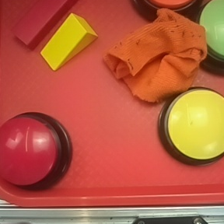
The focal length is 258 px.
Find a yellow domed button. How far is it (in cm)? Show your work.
Pixel: (200, 123)
Edges: (182, 94), (215, 160)
Size in the image = √((215 − 182)² + (160 − 94)²) = 74 px
Real size ≈ 7.6 cm
Depth = focal length × real size ÷ size in the image = 258 × 7.6 ÷ 74 = 26.5 cm
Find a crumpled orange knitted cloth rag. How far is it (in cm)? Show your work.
Pixel: (159, 55)
Edges: (127, 86), (201, 26)
Size in the image = √((201 − 127)² + (86 − 26)²) = 95 px
Real size ≈ 9.7 cm
Depth = focal length × real size ÷ size in the image = 258 × 9.7 ÷ 95 = 26.3 cm
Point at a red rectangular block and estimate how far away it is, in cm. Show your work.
Pixel: (48, 13)
Edges: (35, 1), (57, 22)
Size in the image = √((57 − 35)² + (22 − 1)²) = 30 px
Real size ≈ 3.5 cm
Depth = focal length × real size ÷ size in the image = 258 × 3.5 ÷ 30 = 30.1 cm
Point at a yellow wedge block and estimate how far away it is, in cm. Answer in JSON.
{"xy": [68, 40], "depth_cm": 28.1}
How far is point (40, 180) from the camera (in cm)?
26.9
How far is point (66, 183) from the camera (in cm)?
28.7
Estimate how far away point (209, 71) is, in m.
0.295
